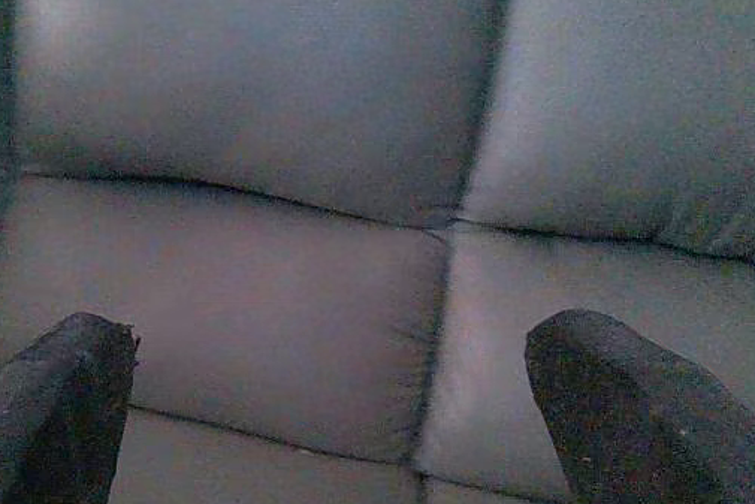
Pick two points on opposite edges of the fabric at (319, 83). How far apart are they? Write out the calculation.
Actual size ≈ 50.2 cm
Endpoints: (18, 83), (483, 83)
Size in pixels = 483 - 18 = 465 px
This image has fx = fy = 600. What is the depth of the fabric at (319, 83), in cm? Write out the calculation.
Depth = focal length * actual size / size in pixels = 600 * 50.2 / 465 = 64.8 cm
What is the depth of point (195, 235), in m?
0.668
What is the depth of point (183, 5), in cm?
59.7
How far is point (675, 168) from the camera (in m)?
0.572
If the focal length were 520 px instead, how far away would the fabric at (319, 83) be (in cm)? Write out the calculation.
Depth = focal length * actual size / size in pixels = 520 * 50.2 / 465 = 56.1 cm
